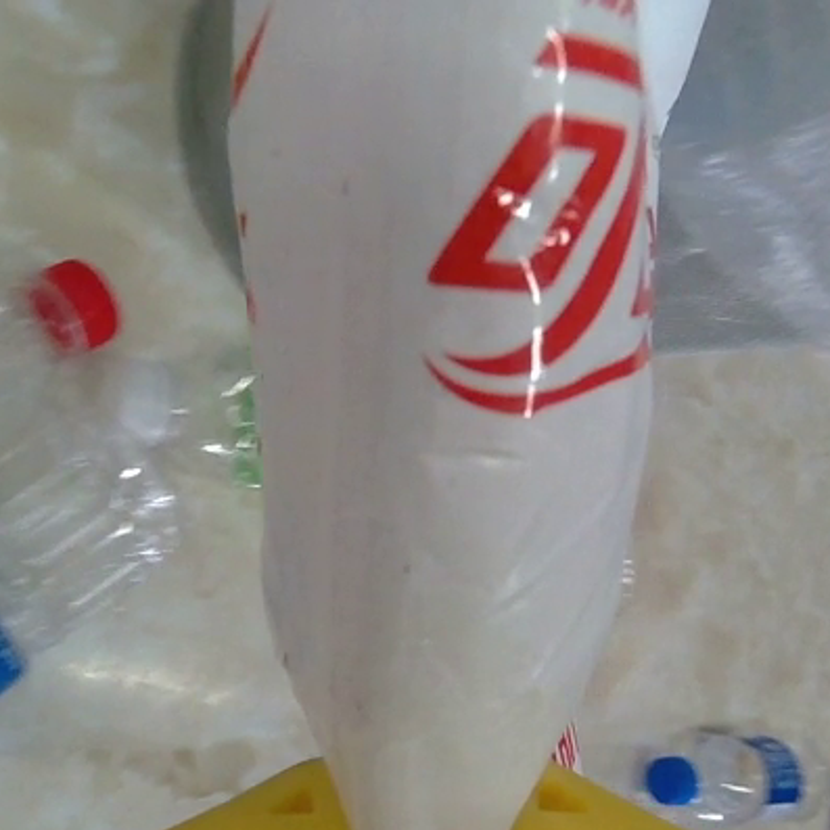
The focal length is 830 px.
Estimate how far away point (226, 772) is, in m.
0.361
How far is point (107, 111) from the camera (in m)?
0.325
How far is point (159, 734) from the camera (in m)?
0.342
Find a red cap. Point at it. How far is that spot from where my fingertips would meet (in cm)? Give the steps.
Where the fingertips would meet: at (423, 808), depth ≈ 9.4 cm
Red cap: at (70, 293), depth ≈ 28.4 cm
Forward = object depth - fingertip depth = 28.4 - 9.4 = 19.0 cm
Right of the fingertips ≈ -12.1 cm
Down from the fingertips ≈ -10.9 cm
Total distance = sqrt(forward^2 + right^2 + down^2) = sqrt(19.0^2 + (-12.1)^2 + (-10.9)^2) = 25.0 cm
